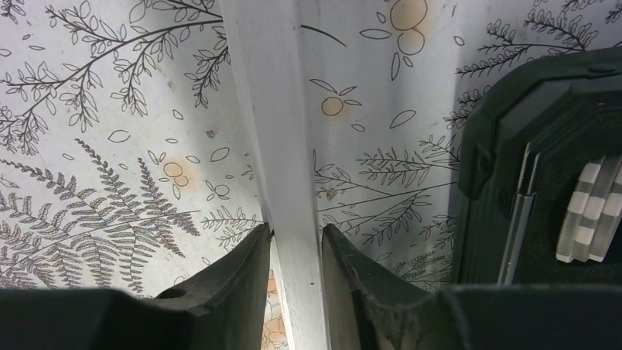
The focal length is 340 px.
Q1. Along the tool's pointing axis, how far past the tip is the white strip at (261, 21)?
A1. 3.8 centimeters

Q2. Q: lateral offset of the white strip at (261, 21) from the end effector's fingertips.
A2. 1.2 centimeters left

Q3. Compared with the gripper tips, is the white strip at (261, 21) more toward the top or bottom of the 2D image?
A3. top

